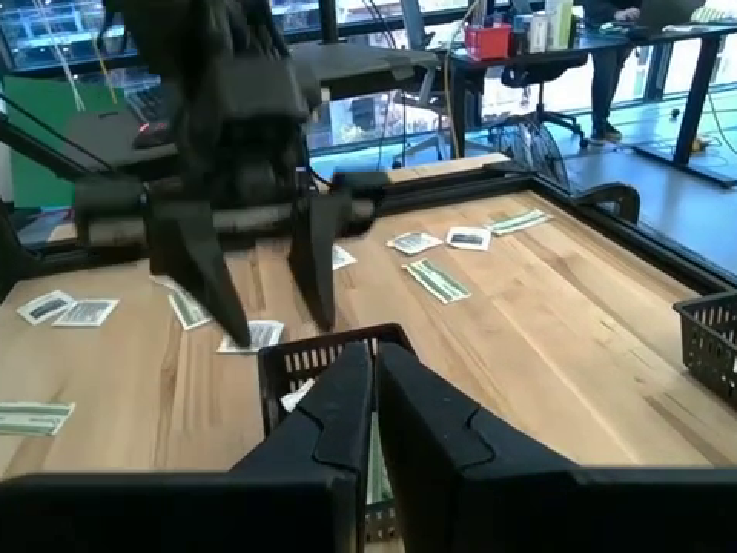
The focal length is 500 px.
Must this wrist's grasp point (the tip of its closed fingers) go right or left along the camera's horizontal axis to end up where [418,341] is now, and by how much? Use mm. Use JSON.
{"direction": "right", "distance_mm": 42}

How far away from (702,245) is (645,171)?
94.9 cm

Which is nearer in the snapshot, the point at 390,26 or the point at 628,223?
the point at 628,223

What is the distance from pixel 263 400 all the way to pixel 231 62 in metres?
0.215

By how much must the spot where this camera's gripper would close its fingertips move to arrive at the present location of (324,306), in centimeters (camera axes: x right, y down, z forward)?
(-2.6, -0.2, 15.9)

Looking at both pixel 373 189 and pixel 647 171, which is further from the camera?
pixel 647 171

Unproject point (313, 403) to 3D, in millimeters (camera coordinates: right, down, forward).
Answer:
(-8, 19, 75)

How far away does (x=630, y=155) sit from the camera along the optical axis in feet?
10.846

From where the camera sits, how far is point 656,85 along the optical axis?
3804 millimetres

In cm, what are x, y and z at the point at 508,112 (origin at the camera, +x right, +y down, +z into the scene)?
(83.7, -98.3, 305.4)

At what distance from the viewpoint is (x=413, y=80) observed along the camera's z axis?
3.470 ft

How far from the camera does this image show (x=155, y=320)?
0.513m

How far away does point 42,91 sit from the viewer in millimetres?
2802

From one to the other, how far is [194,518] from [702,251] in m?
2.588

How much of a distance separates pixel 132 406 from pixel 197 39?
11.66 inches

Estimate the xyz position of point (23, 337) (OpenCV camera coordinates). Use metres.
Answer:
(-0.368, 0.065, 0.499)

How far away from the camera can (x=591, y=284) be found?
0.519 m

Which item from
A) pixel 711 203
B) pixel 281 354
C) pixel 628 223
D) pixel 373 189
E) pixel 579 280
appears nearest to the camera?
pixel 373 189

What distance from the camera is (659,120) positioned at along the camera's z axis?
12.419ft

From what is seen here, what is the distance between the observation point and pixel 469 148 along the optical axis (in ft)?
9.853

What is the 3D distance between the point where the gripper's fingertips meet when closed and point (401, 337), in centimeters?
27.3

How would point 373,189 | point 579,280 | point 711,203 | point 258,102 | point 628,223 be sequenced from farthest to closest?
point 711,203 > point 628,223 > point 579,280 > point 373,189 > point 258,102

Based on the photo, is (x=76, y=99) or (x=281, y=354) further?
(x=76, y=99)

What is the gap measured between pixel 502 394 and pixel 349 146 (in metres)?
3.204

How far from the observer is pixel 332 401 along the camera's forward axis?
7.6cm

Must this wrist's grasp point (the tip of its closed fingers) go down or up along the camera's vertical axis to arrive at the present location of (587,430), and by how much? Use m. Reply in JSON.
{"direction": "down", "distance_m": 0.090}

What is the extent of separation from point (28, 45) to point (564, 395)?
3.758 m
